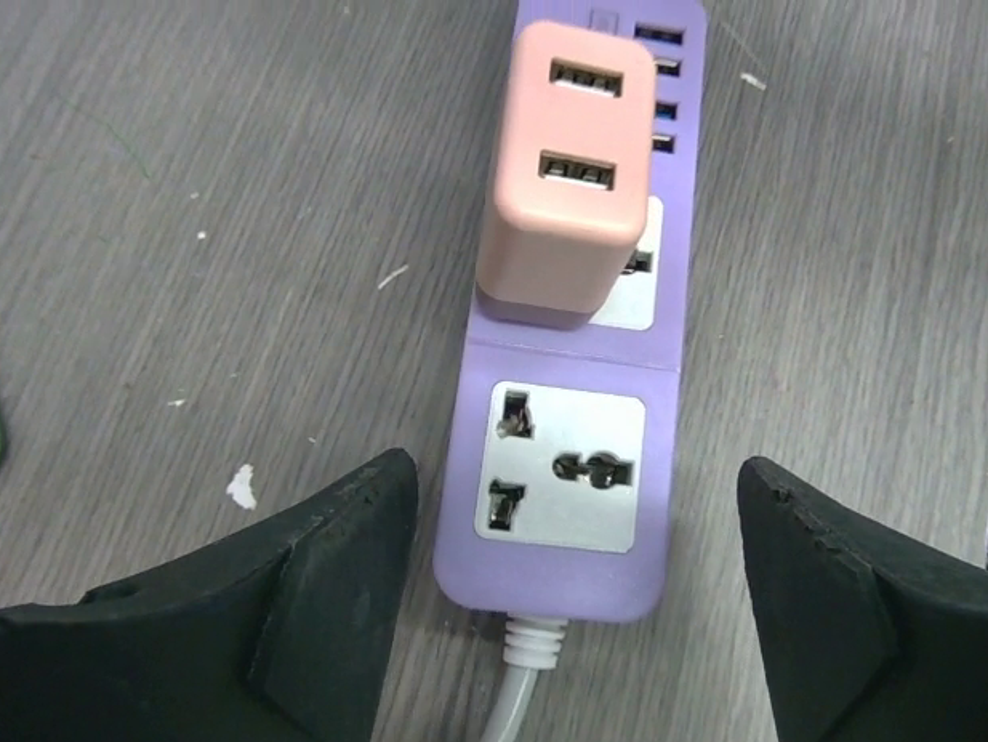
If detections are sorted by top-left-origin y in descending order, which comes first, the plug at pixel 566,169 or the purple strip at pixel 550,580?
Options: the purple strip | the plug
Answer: the purple strip
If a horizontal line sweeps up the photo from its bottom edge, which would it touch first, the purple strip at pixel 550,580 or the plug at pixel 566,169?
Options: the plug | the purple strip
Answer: the purple strip
